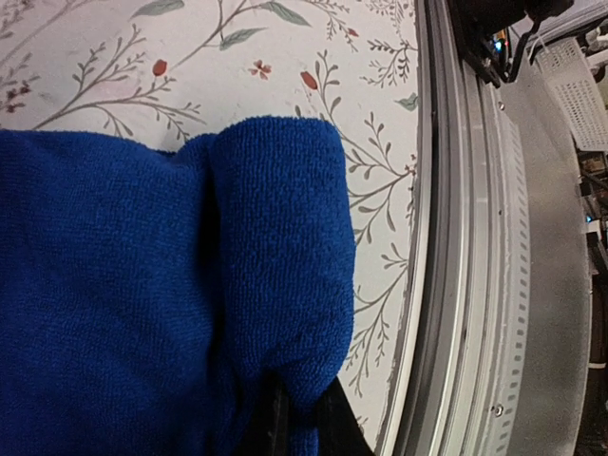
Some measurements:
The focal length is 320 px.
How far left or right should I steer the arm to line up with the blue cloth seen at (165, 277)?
3.5 cm to the left
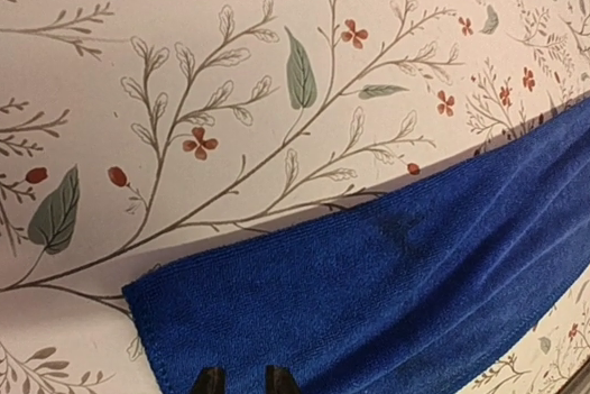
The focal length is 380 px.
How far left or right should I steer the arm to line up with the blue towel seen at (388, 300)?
6.6 cm to the right
